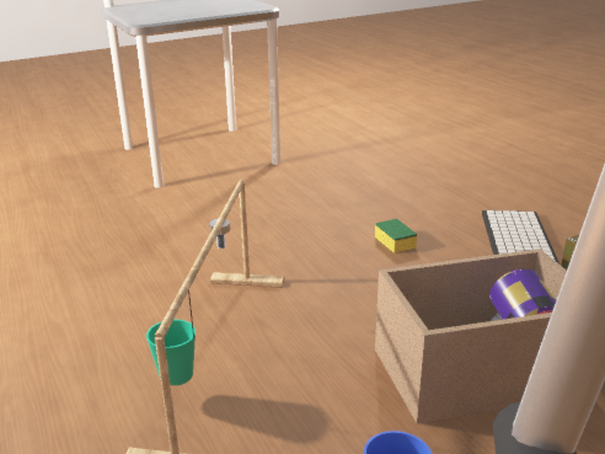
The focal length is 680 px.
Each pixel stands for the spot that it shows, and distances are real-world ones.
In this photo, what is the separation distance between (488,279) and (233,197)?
492 mm

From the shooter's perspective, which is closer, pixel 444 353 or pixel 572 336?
pixel 572 336

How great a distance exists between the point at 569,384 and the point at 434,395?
40.8 cm

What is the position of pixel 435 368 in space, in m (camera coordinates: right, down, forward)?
(0.201, 0.215, 1.043)

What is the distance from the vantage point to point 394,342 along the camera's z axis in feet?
3.767

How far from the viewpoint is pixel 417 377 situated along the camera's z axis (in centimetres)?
105.8

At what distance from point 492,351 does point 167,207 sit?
1.059 metres

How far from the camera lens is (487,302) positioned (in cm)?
125.7

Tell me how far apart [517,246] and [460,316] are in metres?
0.395

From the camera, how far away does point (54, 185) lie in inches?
78.95

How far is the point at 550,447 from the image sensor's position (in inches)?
28.16

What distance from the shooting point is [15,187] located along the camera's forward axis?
1.994 m

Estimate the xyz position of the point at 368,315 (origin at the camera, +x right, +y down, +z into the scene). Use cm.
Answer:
(13.0, 17.7, 136.1)

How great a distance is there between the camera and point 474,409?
1.100 meters

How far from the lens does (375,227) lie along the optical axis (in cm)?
165.2

